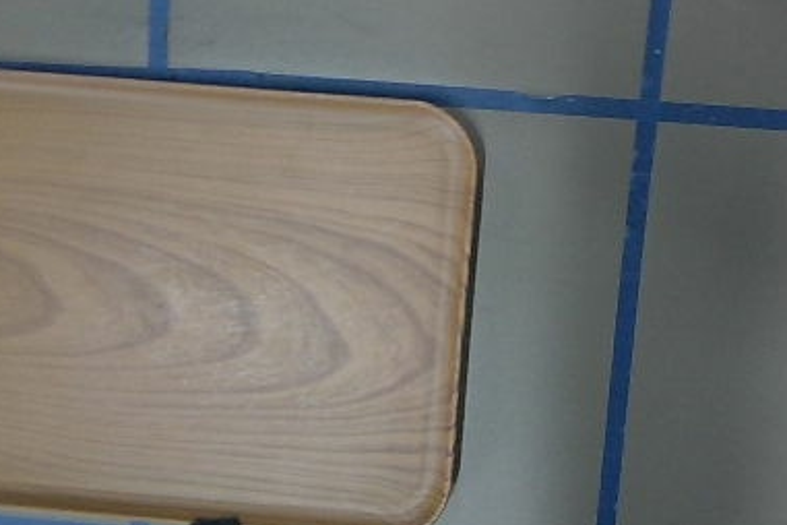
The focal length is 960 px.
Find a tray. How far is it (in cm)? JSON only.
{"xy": [174, 300], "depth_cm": 47.8}
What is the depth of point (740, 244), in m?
0.468
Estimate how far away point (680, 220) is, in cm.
46.8
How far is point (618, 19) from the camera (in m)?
0.460
